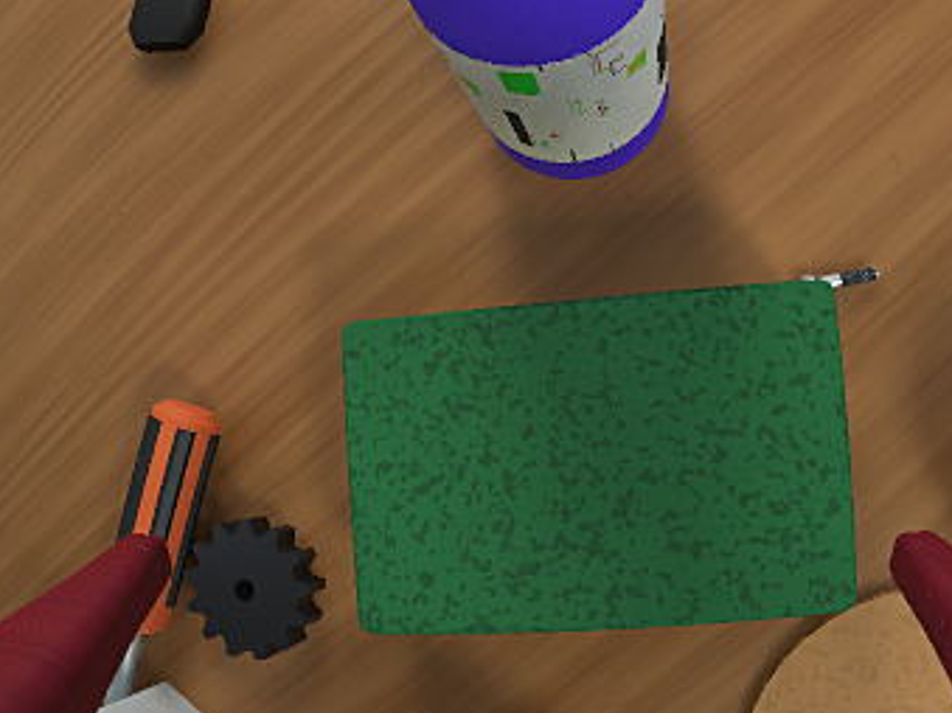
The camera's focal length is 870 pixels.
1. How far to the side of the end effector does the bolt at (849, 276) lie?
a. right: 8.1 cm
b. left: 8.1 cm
a.
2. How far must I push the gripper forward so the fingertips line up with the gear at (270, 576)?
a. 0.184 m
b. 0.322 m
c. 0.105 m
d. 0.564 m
c.
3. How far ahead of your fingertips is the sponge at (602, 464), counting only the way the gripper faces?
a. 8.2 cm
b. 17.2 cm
a.
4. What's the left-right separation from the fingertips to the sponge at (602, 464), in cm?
Right: 1.6 cm
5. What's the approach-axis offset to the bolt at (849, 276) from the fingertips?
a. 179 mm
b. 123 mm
b.
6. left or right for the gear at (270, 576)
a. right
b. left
b.
